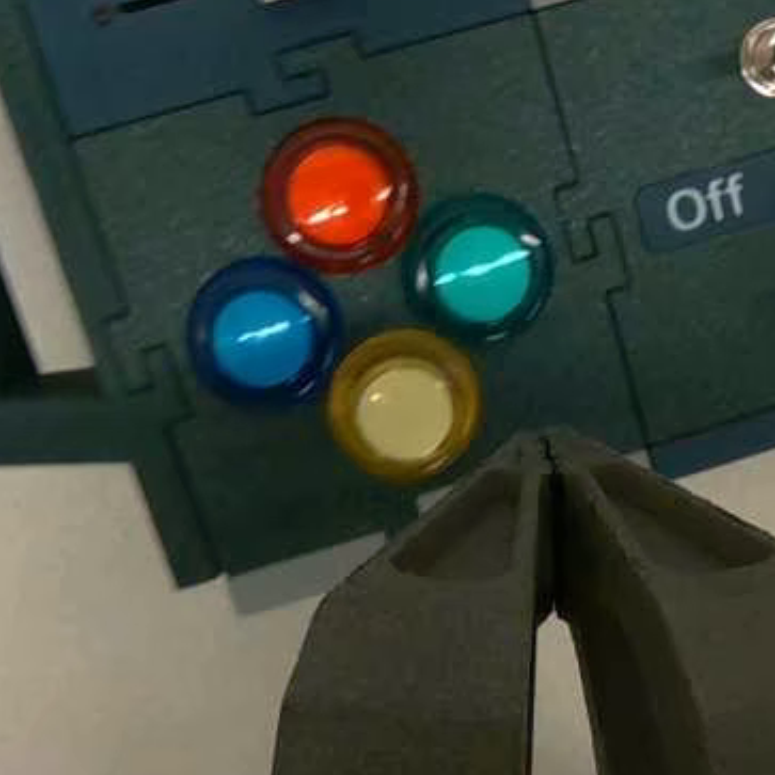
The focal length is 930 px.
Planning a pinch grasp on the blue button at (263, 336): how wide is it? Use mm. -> Approximately 21 mm
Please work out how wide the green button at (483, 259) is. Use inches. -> Approximately 0.8 in
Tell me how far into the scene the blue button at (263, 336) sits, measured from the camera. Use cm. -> Approximately 18.8 cm
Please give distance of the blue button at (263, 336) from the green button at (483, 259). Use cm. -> Approximately 4.7 cm
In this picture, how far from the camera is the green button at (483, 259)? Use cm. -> Approximately 19.1 cm
